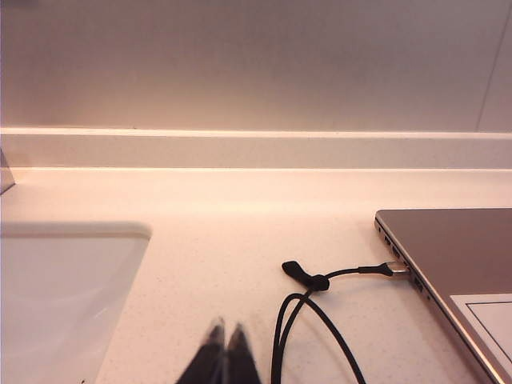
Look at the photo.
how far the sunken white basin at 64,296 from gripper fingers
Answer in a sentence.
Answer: The gap is 239 millimeters.
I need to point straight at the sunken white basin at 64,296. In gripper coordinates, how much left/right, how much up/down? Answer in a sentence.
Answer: It's 145 millimeters to the left and 127 millimeters down in the gripper's frame.
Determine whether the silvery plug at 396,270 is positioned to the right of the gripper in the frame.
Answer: yes
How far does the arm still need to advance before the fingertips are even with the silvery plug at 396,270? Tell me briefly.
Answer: The silvery plug at 396,270: 167 millimeters.
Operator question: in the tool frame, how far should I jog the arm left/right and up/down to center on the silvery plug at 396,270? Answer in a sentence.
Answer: In gripper coordinates, pointing the fingers straight at the silvery plug at 396,270 calls for a shift of 117 millimeters to the right and 121 millimeters down.
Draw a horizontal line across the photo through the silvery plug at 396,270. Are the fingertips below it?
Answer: Yes.
